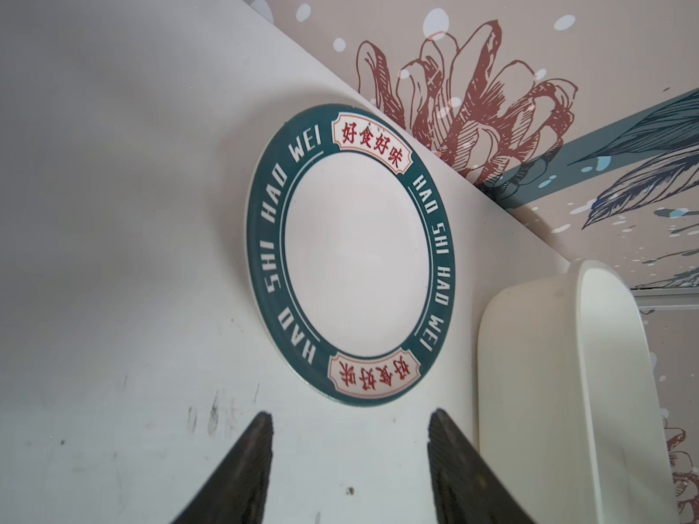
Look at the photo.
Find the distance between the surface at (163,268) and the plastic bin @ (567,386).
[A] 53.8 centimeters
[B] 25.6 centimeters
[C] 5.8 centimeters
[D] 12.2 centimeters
B
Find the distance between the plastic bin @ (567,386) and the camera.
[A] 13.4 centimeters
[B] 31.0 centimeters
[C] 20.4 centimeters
C
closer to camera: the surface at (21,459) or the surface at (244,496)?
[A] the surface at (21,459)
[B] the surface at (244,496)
B
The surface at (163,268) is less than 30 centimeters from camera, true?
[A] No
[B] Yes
B
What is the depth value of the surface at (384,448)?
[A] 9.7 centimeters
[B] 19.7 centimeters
B
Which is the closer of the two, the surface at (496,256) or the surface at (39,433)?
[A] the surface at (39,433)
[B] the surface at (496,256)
A
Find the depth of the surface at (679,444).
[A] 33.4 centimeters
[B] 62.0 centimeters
B
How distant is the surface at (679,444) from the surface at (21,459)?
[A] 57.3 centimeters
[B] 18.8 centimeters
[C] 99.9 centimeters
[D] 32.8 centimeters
C
